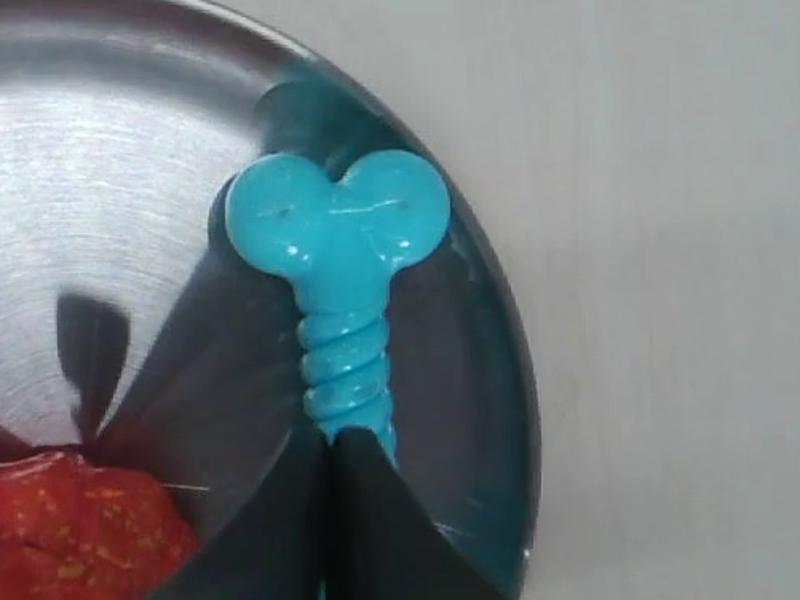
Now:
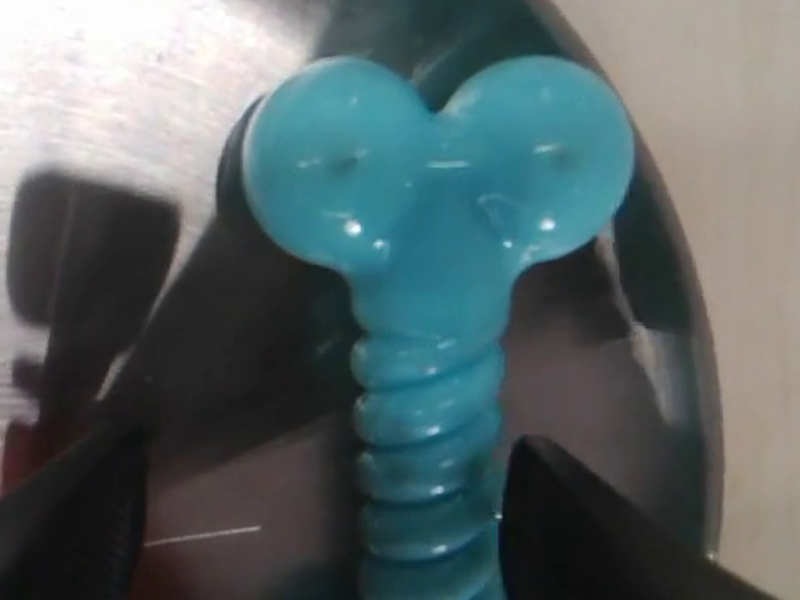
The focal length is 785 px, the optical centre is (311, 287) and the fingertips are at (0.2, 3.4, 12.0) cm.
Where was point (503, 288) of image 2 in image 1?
[383, 282]
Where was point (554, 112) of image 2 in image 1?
[402, 180]
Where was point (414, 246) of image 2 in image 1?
[327, 258]
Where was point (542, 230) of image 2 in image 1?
[401, 247]
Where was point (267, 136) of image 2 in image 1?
[237, 198]
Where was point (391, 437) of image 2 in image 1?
[322, 375]
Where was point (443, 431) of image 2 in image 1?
[353, 368]
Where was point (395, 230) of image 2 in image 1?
[315, 250]
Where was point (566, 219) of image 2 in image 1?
[414, 240]
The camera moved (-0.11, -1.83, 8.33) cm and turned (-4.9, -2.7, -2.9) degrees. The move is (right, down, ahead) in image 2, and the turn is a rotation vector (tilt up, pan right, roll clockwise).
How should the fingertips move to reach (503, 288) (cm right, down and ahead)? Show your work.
In image 1: (383, 282)
Lens distortion: small
With the camera's turn undone = (383, 282) rotated by (4.9, 2.7, 2.9) degrees = (423, 219)
Disparity in x = 423 - 503 = -80 px
Pixels from centre = 423 - 311 = 112 px
Depth = (focal length × move right - pixels from centre × move ahead) / disparity = (785 × (-0.11) - 112 × 8.33) / (-80) = (-86.35 - 932.96) / (-80) = -1019.31 / (-80) = 12.7 cm
Right of the camera = (x - centre x) × depth / focal length = (503 - 311) × 12.7 / 785 = 3.1 cm
Down from the camera = (y - centre y) × depth / focal length = (288 - 287) × 12.7 / 785 = 0.0 cm
Offset = (right, down, depth) - fingertips = (3.1, 0.0, 12.7) - (0.2, 3.4, 12.0) = (2.9, -3.4, 0.7) cm
If I closed now, would that point be between the fingertips? no
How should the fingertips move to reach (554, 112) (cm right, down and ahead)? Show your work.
In image 1: (402, 180)
Lens distortion: small
With the camera's turn undone = (402, 180) rotated by (4.9, 2.7, 2.9) degrees = (449, 116)
Disparity in x = 449 - 554 = -105 px
Pixels from centre = 449 - 311 = 138 px
Depth = (focal length × move right - pixels from centre × move ahead) / disparity = (785 × (-0.11) - 138 × 8.33) / (-105) = (-86.35 - 1149.54) / (-105) = -1235.89 / (-105) = 11.8 cm
Right of the camera = (x - centre x) × depth / focal length = (554 - 311) × 11.8 / 785 = 3.7 cm
Down from the camera = (y - centre y) × depth / focal length = (112 - 287) × 11.8 / 785 = -2.6 cm
Offset = (right, down, depth) - fingertips = (3.7, -2.6, 11.8) - (0.2, 3.4, 12.0) = (3.5, -6.0, -0.2) cm
If I closed now, would that point be between the fingertips? no
